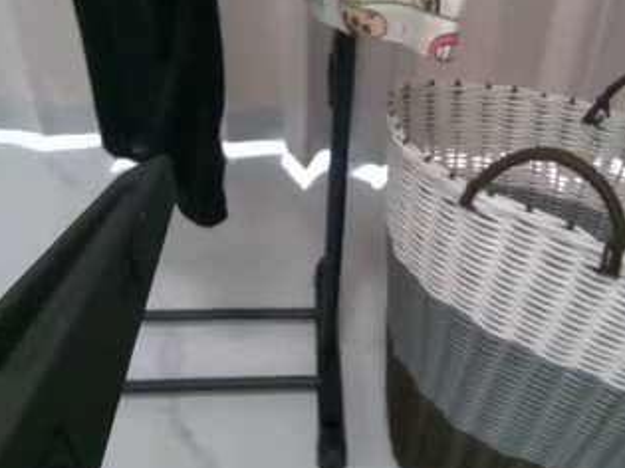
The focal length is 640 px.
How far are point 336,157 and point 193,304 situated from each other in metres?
0.461

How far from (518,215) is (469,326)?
5.95 inches

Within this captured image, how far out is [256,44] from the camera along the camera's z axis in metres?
1.457

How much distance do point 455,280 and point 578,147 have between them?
12.31 inches

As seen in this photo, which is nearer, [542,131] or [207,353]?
[542,131]

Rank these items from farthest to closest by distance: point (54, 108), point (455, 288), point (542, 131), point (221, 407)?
point (54, 108) → point (221, 407) → point (542, 131) → point (455, 288)

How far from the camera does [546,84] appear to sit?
4.672 feet

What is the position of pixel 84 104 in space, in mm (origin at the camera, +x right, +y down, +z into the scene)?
(-536, -310, 1550)

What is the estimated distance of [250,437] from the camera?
3.122 feet

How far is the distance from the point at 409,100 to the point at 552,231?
12.92 inches

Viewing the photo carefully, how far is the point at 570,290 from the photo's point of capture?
1.899ft

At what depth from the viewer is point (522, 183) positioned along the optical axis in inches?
35.27

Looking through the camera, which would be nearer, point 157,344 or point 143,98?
point 143,98

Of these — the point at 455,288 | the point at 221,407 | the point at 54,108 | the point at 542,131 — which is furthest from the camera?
the point at 54,108

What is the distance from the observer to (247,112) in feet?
5.160

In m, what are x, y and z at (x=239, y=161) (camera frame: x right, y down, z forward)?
(-0.169, -0.172, 1.520)

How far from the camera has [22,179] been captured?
142.6cm

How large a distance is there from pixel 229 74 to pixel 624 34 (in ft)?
2.941

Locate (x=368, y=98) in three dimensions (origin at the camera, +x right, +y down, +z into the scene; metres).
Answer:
(0.127, -0.311, 1.446)

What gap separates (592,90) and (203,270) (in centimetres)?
95.8

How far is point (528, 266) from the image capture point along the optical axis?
59.2 centimetres

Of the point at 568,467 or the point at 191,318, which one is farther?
the point at 191,318

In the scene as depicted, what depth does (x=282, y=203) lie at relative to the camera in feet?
4.612
